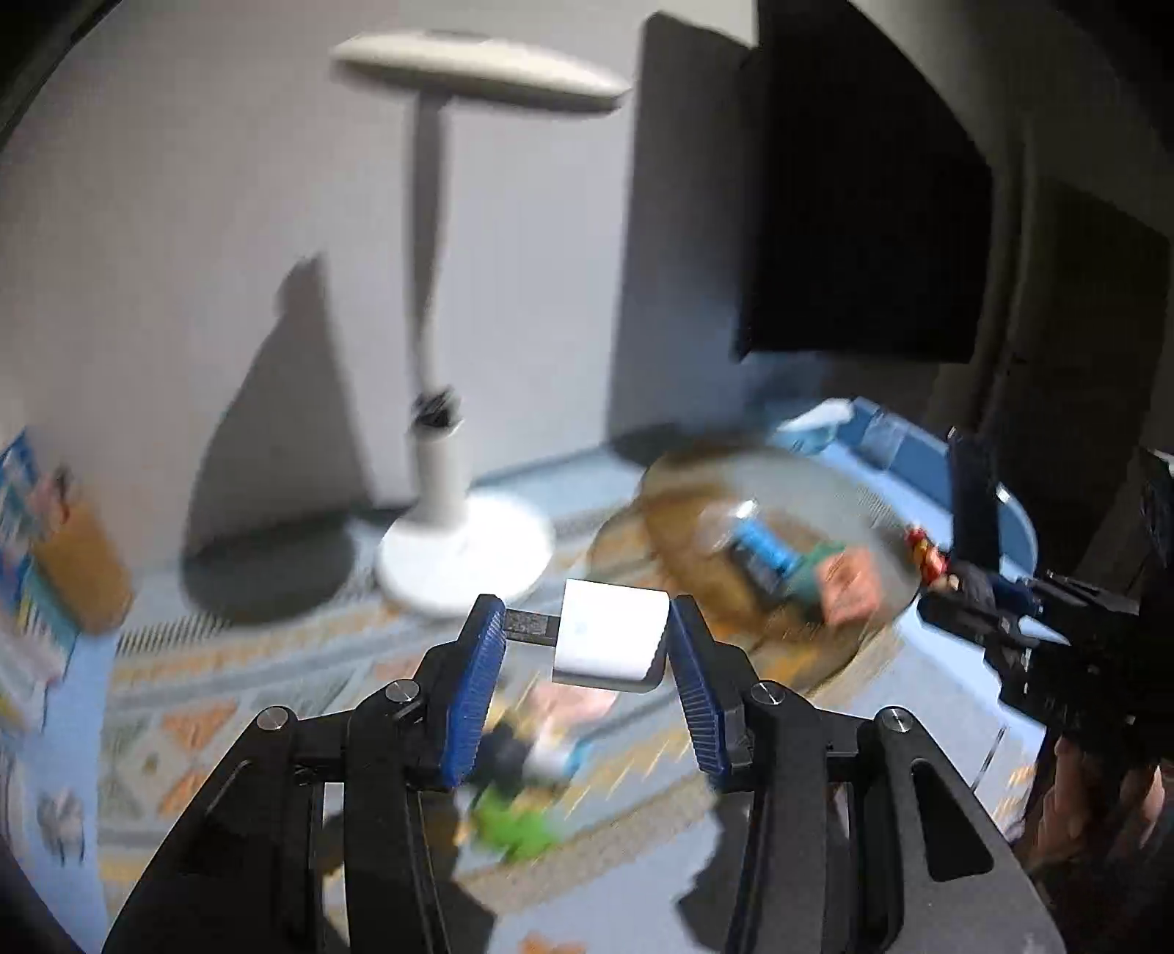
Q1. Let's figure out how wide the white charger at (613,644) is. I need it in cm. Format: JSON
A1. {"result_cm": 2.7}

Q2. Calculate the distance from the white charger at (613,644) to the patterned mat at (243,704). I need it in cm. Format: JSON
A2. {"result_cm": 31.4}

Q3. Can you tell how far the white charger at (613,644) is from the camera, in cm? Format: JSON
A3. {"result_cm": 10.7}

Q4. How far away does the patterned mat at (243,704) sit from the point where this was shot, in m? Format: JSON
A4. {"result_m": 0.237}

